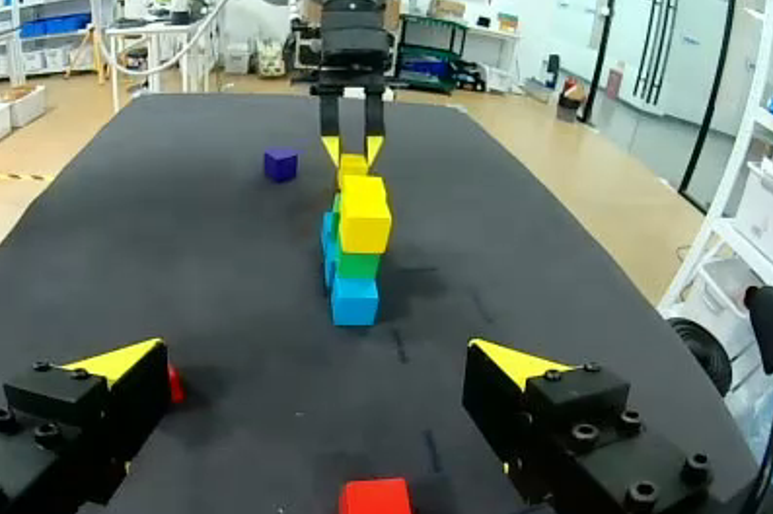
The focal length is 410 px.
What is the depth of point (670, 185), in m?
2.62
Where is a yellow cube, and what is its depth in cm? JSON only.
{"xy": [365, 201], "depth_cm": 28.7}
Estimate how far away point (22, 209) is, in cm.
159.9
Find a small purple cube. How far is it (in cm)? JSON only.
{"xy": [277, 158], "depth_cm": 47.7}
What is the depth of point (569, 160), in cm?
273.5
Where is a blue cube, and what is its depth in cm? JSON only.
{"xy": [355, 298], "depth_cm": 28.9}
